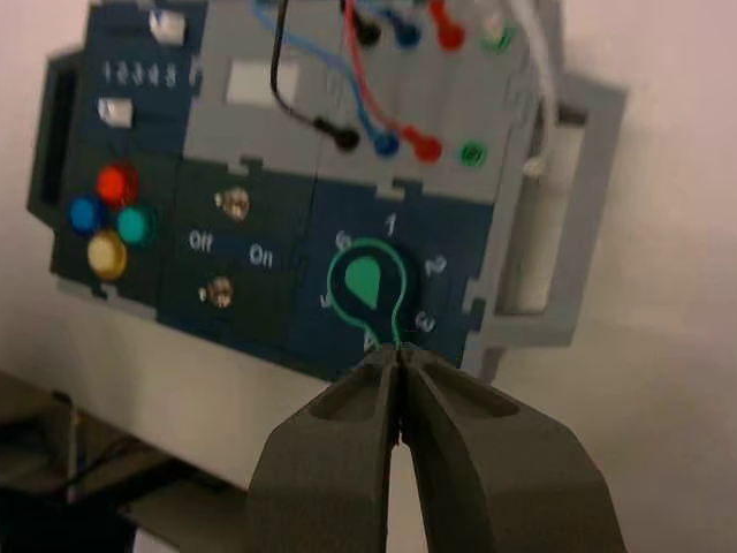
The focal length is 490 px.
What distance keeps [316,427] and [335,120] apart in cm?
21.4

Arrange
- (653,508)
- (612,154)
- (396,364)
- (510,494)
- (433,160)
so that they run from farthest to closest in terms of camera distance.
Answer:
(653,508) > (433,160) > (612,154) > (396,364) > (510,494)

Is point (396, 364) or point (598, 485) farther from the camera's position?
point (396, 364)

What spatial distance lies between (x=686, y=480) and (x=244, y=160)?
0.311 metres

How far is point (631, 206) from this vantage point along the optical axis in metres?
0.260

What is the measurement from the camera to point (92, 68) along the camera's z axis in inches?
13.43

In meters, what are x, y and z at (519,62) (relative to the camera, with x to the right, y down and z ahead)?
(0.071, -0.100, 0.230)

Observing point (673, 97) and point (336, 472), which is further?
point (673, 97)

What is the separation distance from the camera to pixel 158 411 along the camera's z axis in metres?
0.435

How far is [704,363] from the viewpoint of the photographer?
0.261 m

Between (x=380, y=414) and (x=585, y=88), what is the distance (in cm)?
19.4

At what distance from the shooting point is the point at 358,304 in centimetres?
23.9

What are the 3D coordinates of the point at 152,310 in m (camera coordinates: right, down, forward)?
(-0.142, 0.022, 0.320)

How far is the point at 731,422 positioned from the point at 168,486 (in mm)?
616

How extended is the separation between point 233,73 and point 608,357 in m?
0.276

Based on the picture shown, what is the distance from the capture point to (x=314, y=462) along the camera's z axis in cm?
7.4

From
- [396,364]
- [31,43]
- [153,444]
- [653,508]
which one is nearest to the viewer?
[396,364]

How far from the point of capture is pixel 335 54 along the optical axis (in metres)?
0.268

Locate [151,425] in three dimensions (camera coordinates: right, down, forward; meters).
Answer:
(-0.196, 0.135, 0.439)

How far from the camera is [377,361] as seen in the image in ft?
0.400

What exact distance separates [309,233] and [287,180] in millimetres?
34

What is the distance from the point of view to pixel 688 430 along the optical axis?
267 millimetres

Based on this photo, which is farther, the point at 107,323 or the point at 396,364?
the point at 107,323
